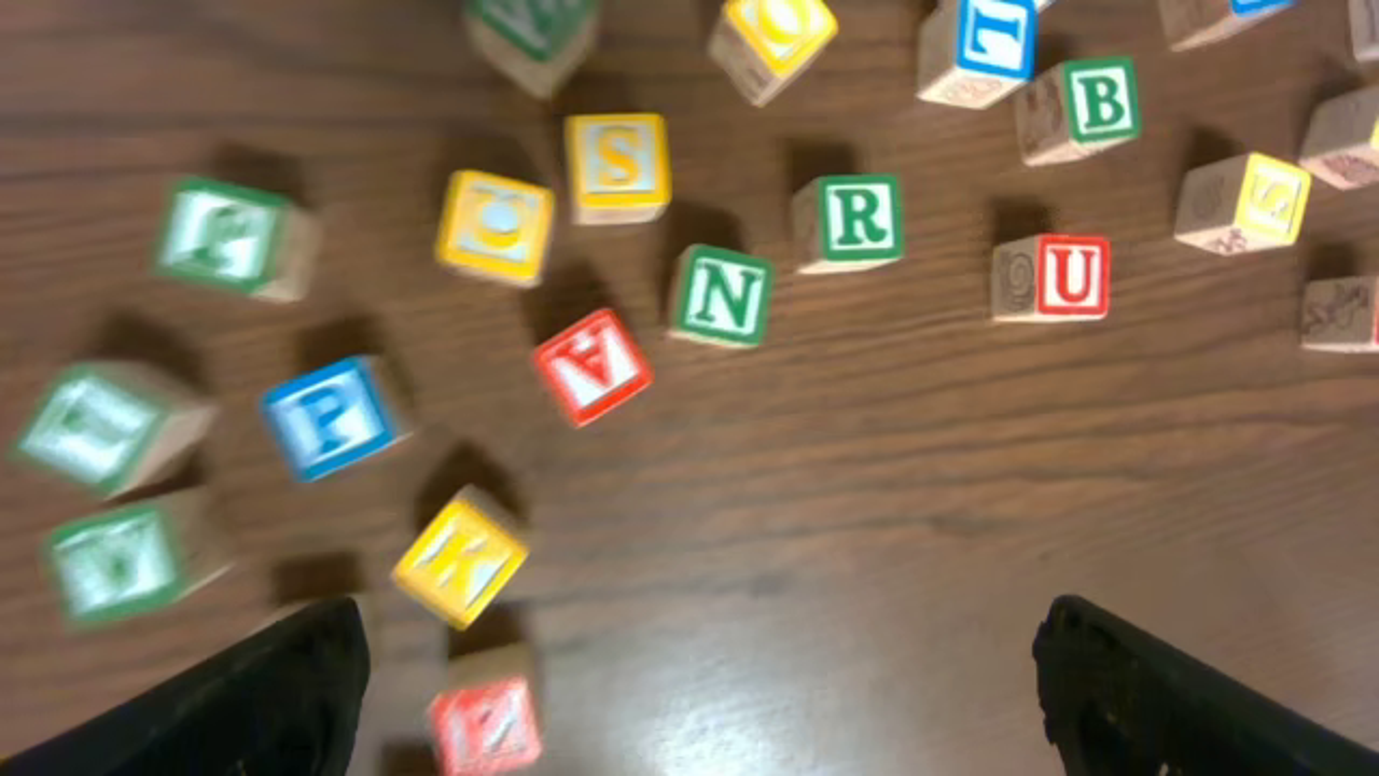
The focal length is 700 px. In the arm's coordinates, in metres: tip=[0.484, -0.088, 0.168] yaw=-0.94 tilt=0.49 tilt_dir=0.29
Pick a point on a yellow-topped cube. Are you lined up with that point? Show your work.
Yellow-topped cube: at (500, 212)
Where the gripper would land: (609, 481)
Offset right in the image ≈ -0.038 m
Offset up in the image ≈ 0.089 m
Image right, in the arm's axes = (cos(yaw), sin(yaw)) = (cos(-0.94), sin(-0.94)) = (0.590, -0.808)
Image up, in the arm's axes = (-sin(yaw), cos(yaw)) = (0.808, 0.590)
Move = offset right · image right + offset up · image up = -0.038 · (0.590, -0.808) + 0.089 · (0.808, 0.590) = (0.049, 0.083) m
Goal = tip + move = (0.484, -0.088) + (0.049, 0.083) = (0.533, -0.005) m
Distance to move = √(0.049² + 0.083²) = 0.096 m
Lined up (within 0.02 m)? 0.096 ≥ 0.02, so no
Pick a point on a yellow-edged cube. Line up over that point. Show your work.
Yellow-edged cube: at (615, 143)
Where the gripper would land: (609, 481)
Offset right in the image ≈ -0.003 m
Offset up in the image ≈ 0.113 m
Image right, in the arm's axes = (cos(yaw), sin(yaw)) = (cos(-0.94), sin(-0.94)) = (0.590, -0.808)
Image up, in the arm's axes = (-sin(yaw), cos(yaw)) = (0.808, 0.590)
Move = offset right · image right + offset up · image up = -0.003 · (0.590, -0.808) + 0.113 · (0.808, 0.590) = (0.090, 0.069) m
Goal = tip + move = (0.484, -0.088) + (0.090, 0.069) = (0.574, -0.019) m
Distance to move = √(0.090² + 0.069²) = 0.113 m
Lined up to begin with (within 0.02 m)? 0.113 ≥ 0.02, so no
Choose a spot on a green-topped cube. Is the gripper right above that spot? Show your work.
Green-topped cube: at (242, 240)
Where the gripper would land: (609, 481)
Offset right in the image ≈ -0.114 m
Offset up in the image ≈ 0.077 m
Image right, in the arm's axes = (cos(yaw), sin(yaw)) = (cos(-0.94), sin(-0.94)) = (0.590, -0.808)
Image up, in the arm's axes = (-sin(yaw), cos(yaw)) = (0.808, 0.590)
Move = offset right · image right + offset up · image up = -0.114 · (0.590, -0.808) + 0.077 · (0.808, 0.590) = (-0.005, 0.138) m
Goal = tip + move = (0.484, -0.088) + (-0.005, 0.138) = (0.479, 0.050) m
Distance to move = √((-0.005)² + 0.138²) = 0.138 m
Lined up (within 0.02 m)? 0.138 ≥ 0.02, so no
